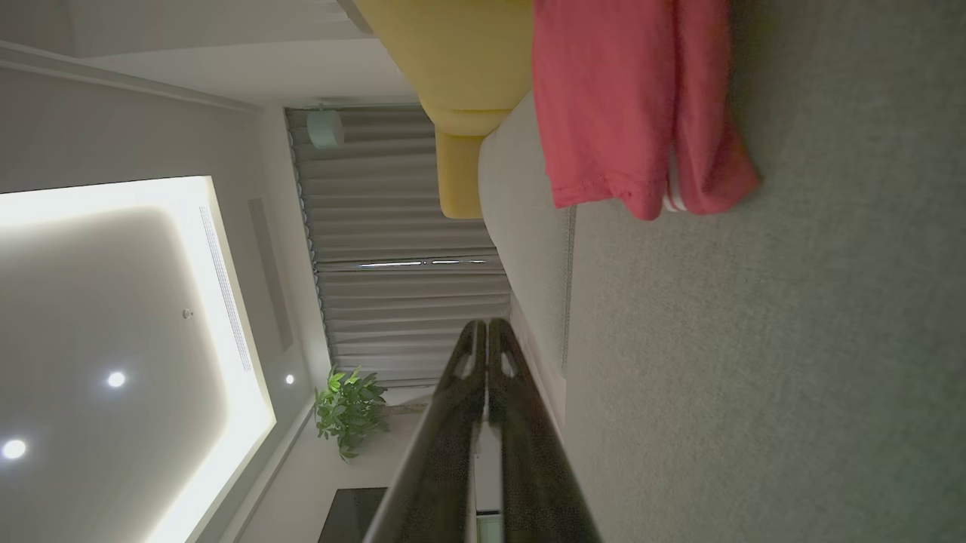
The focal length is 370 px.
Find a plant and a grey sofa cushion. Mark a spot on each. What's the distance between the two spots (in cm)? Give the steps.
Plant: at (350, 402), depth ≈ 336.0 cm
Grey sofa cushion: at (531, 227), depth ≈ 68.0 cm
Difference across the image ≈ 166.8 cm
Depth difference = 336.0 - 68.0 = 268.0 cm
Distance = sqrt(difference across the image^2 + depth difference^2) = sqrt(166.8^2 + 268.0^2) = 315.7 cm
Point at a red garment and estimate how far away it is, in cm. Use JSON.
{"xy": [632, 55], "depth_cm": 14.9}
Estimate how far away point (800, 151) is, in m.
0.12
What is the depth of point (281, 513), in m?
2.78
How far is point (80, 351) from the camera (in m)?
1.77
